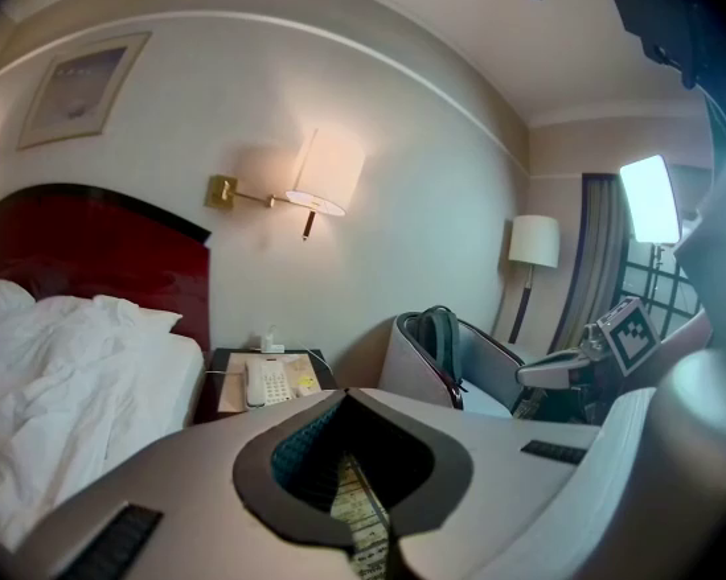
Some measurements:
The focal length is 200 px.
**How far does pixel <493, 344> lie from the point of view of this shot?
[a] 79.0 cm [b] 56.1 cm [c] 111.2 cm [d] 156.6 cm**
[c] 111.2 cm

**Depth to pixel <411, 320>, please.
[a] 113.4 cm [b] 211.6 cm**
[a] 113.4 cm

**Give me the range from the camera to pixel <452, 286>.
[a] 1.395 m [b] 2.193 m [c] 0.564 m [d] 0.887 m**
[a] 1.395 m

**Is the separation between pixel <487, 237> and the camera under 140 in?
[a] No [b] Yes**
[b] Yes

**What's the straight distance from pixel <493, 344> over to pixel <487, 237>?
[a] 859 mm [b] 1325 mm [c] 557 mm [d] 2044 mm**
[a] 859 mm

